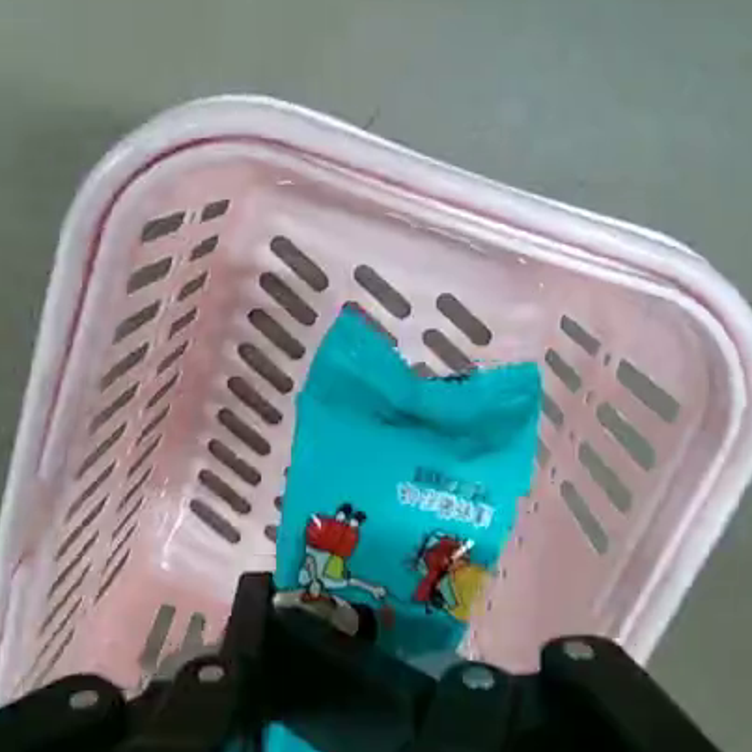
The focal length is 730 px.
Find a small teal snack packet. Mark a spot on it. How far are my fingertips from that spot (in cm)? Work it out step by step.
Where the fingertips would meet: pixel (284, 603), depth ~ 15.6 cm
Small teal snack packet: pixel (413, 478), depth ~ 13.7 cm
Forward = object depth - fingertip depth = 13.7 - 15.6 = -1.9 cm
Right of the fingertips ~ 2.6 cm
Down from the fingertips ~ -3.0 cm
Distance = sqrt(forward**2 + right**2 + down**2) = sqrt((-1.9)**2 + 2.6**2 + (-3.0)**2) = 4.4 cm
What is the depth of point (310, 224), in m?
0.33
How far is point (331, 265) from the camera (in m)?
0.34
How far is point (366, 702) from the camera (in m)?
0.11
